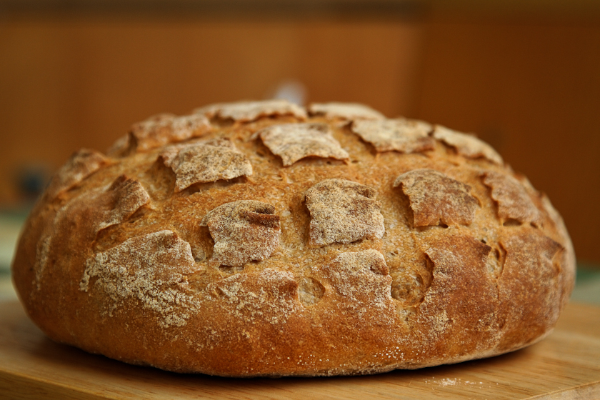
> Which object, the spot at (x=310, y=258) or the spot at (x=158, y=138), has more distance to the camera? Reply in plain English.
Comparing the spot at (x=158, y=138) and the spot at (x=310, y=258), the more distant object is the spot at (x=158, y=138).
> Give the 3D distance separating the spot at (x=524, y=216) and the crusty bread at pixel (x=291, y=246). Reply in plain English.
The direct distance between the spot at (x=524, y=216) and the crusty bread at pixel (x=291, y=246) works out to 0.122m.
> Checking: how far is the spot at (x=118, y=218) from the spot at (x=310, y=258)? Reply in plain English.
The straight-line distance between the spot at (x=118, y=218) and the spot at (x=310, y=258) is 0.093m.
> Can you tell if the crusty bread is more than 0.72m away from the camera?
no
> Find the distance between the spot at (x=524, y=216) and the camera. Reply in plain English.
The camera is separated from the spot at (x=524, y=216) by 0.449m.
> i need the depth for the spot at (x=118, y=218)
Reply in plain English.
The range from the camera to the spot at (x=118, y=218) is 0.425m.
